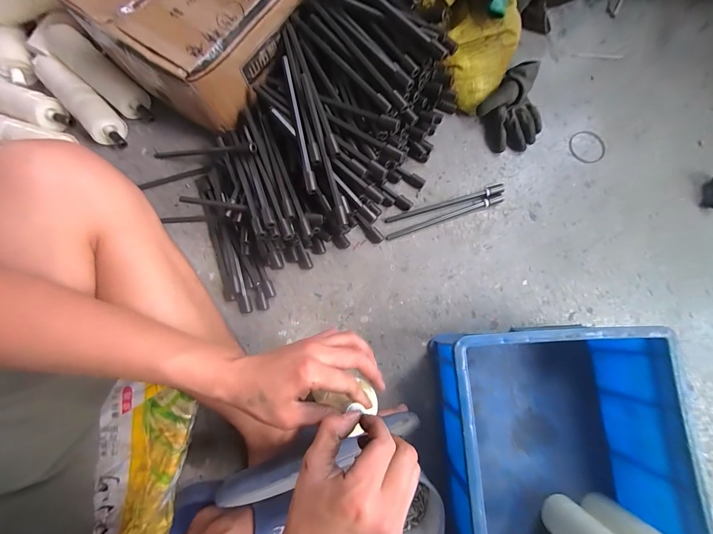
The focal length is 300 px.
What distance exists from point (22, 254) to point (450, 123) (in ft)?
2.204

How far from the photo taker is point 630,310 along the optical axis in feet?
1.824

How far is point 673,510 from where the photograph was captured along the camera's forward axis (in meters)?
0.397

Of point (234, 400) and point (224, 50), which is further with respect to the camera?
point (224, 50)

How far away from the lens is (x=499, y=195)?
0.582 m

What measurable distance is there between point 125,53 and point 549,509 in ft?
3.114

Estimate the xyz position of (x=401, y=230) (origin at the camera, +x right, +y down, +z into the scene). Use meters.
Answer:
(0.086, -0.070, 0.576)

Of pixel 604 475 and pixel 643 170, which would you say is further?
pixel 643 170

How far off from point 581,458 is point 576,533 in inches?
5.07

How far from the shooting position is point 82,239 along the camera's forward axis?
0.307 meters

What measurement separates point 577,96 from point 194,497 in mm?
1024

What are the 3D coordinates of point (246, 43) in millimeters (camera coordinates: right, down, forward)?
(-167, -341, 460)

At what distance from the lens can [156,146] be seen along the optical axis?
602 mm

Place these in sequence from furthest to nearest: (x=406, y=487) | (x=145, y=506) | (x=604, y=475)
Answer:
(x=604, y=475) → (x=145, y=506) → (x=406, y=487)

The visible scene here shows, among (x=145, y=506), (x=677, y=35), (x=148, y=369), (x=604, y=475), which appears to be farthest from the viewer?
(x=677, y=35)

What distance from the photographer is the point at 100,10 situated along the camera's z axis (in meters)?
0.438

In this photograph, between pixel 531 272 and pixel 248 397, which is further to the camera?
pixel 531 272

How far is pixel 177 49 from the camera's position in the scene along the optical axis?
16.96 inches

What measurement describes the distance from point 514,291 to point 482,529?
14.32 inches

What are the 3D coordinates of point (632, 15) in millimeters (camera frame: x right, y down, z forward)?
(630, -576, 690)

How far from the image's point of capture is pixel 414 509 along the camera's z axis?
47.7cm

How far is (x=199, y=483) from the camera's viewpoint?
0.480 meters

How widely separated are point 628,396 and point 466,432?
0.933 feet
